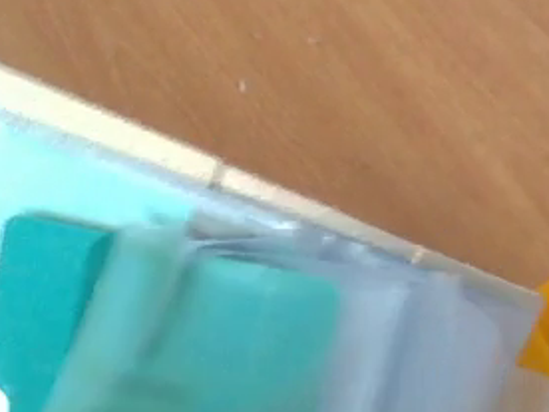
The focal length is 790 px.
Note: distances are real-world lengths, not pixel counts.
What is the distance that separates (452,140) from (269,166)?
116mm

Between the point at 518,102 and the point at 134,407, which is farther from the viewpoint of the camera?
the point at 518,102

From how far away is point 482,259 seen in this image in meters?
0.452

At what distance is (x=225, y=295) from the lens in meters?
0.116

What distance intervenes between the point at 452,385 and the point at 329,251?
0.032 metres

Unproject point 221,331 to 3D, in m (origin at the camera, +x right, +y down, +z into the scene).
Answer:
(-0.008, 0.019, 0.115)

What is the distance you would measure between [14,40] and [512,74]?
0.318m

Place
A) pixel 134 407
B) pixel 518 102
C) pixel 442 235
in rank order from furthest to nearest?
pixel 518 102 → pixel 442 235 → pixel 134 407

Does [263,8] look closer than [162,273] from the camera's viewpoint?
No

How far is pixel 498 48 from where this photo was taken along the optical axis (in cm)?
54.2

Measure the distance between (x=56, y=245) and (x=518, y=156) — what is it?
42.4 cm

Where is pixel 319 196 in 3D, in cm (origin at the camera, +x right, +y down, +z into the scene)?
(2.5, -0.5, 45.9)

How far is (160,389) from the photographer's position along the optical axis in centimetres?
11.4

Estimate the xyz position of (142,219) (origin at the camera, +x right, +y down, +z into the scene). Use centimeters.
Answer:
(-2.0, 0.2, 12.0)

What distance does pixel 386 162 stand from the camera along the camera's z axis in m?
0.479

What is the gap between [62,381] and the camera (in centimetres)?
11.4

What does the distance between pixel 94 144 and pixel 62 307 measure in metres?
0.027

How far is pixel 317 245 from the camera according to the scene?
0.405ft

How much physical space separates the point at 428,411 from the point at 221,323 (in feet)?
0.128

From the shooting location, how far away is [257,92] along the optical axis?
1.619ft

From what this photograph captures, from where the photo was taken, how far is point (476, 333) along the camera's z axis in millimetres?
134

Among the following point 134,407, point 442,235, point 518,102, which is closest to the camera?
point 134,407
